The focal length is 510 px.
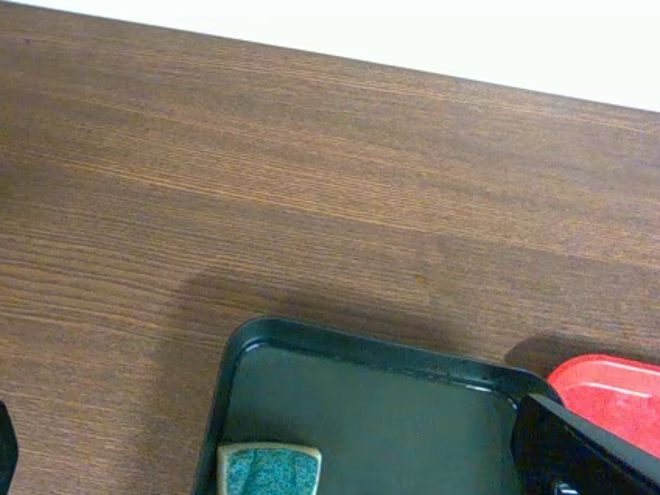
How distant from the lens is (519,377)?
0.301 meters

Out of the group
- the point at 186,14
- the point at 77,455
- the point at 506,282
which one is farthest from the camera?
the point at 186,14

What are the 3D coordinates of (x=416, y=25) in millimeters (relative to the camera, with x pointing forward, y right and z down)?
(398, 65, -171)

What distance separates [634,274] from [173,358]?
1.066 feet

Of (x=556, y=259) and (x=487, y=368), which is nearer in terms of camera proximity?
(x=487, y=368)

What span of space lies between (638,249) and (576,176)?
6.8 centimetres

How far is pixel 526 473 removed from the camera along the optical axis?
96 millimetres

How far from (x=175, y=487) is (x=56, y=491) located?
0.211 feet

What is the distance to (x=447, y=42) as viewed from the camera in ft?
1.351

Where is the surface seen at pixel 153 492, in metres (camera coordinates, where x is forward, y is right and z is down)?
(0.268, -0.098, 0.136)

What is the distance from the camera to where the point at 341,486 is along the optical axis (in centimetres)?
28.5

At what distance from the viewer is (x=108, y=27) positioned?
39.1 cm

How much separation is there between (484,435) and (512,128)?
239 millimetres

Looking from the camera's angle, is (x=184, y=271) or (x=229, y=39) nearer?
(x=184, y=271)

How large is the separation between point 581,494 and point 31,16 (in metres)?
0.471

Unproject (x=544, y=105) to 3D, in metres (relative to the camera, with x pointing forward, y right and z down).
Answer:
(0.438, 0.174, -0.117)

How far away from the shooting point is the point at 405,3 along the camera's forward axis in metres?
0.381

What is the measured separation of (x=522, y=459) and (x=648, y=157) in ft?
1.359

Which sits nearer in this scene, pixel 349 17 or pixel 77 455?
pixel 77 455

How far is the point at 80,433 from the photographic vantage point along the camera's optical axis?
27.2 centimetres

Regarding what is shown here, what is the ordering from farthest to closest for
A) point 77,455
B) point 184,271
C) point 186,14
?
1. point 186,14
2. point 184,271
3. point 77,455

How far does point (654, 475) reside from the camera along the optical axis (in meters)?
0.070

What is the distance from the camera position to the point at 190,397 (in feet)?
0.957
